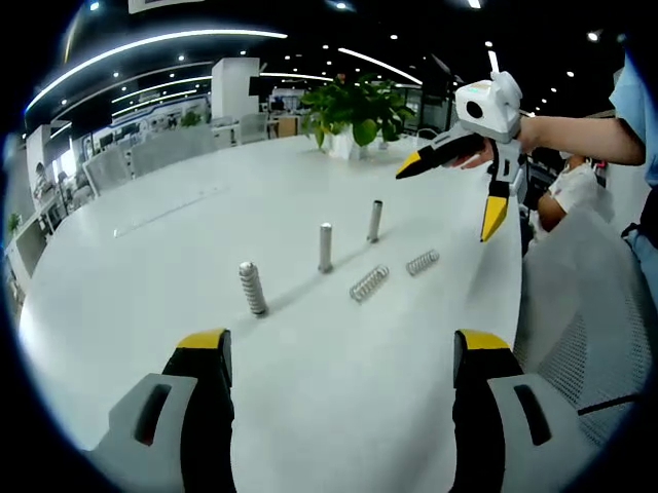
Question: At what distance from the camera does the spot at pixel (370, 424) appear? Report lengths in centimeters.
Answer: 11.0 centimeters

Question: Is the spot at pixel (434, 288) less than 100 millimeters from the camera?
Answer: no

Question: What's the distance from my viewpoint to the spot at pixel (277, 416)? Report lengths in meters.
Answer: 0.111 meters

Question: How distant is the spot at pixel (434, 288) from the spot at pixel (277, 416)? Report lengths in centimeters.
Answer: 20.3 centimeters

